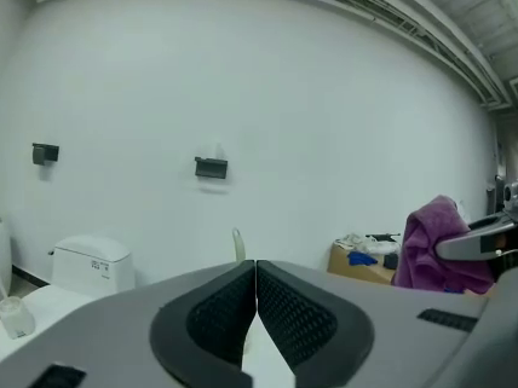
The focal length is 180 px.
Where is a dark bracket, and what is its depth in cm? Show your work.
Pixel: (208, 168)
Edges: (197, 167), (227, 169)
Size in pixels = √((227 - 197)² + (169 - 167)²) = 30 px
Real size ≈ 15.1 cm
Distance = focal length × real size / size in pixels = 180 × 15.1 / 30 = 90.6 cm
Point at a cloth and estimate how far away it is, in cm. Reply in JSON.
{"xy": [357, 259], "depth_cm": 82.1}
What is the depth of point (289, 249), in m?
0.968
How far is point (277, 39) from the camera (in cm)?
98.4
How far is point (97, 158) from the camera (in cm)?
81.6
